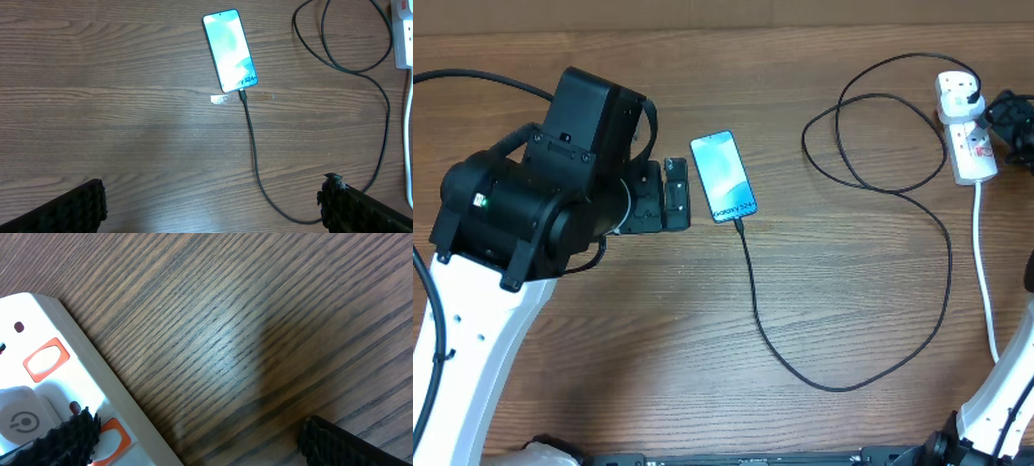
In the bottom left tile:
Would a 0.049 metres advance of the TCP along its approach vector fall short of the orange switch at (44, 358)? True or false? False.
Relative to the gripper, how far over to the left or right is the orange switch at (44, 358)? 8.4 centimetres left.
